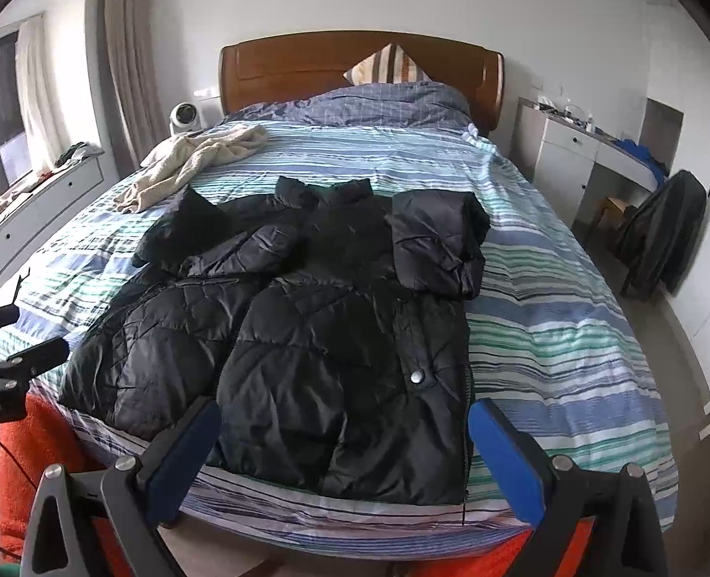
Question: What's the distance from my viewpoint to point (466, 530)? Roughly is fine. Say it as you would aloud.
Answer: twenty-one centimetres

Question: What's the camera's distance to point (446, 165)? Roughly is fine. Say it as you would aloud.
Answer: ninety-two centimetres

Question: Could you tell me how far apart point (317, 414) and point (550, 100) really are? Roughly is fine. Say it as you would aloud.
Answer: two hundred twenty-nine centimetres

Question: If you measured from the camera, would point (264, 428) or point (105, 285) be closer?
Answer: point (264, 428)

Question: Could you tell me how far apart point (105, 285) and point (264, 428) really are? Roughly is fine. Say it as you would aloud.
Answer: forty-seven centimetres

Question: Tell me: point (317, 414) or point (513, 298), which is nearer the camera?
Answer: point (317, 414)

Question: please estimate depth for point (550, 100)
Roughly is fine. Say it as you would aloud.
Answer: one hundred forty-one centimetres

